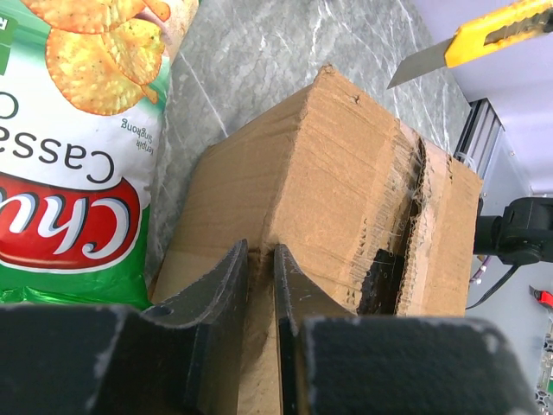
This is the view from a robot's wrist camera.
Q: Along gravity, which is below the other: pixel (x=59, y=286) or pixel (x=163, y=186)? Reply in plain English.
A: It's pixel (x=163, y=186).
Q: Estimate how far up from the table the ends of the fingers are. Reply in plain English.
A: The tips are 169 mm up.
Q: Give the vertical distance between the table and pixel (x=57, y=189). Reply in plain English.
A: It's 79 mm up.
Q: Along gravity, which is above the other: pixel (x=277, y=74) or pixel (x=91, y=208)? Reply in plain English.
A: It's pixel (x=91, y=208).
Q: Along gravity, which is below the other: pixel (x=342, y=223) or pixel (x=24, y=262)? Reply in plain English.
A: Pixel (x=24, y=262) is lower.
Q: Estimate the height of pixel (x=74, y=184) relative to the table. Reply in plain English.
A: Its height is 79 mm.
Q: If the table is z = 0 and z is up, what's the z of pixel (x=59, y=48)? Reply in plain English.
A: It's 88 mm up.
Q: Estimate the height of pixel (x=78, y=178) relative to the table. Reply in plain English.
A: It's 79 mm up.
